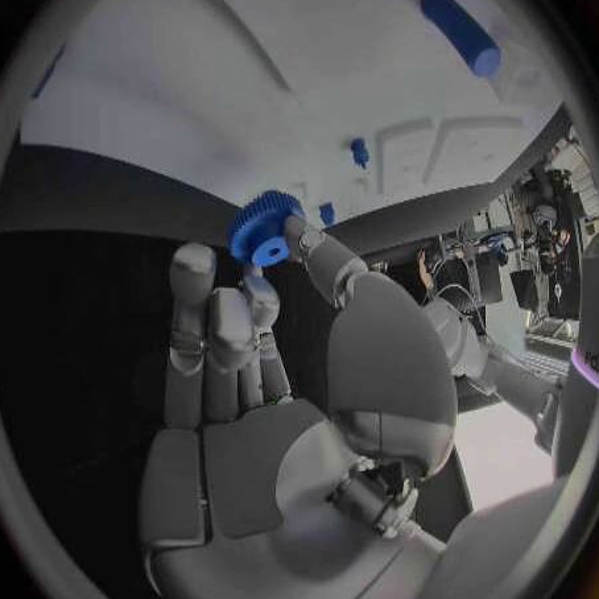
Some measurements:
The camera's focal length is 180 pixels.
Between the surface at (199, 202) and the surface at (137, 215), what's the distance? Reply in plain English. About 79 millimeters.
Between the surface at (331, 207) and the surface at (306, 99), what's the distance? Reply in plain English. About 157 millimeters.
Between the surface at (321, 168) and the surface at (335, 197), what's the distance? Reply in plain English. About 69 millimeters.
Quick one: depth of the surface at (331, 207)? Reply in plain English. I'd estimate 241 millimeters.
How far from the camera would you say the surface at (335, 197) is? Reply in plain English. Depth: 226 millimeters.
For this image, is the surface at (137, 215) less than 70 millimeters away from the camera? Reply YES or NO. NO
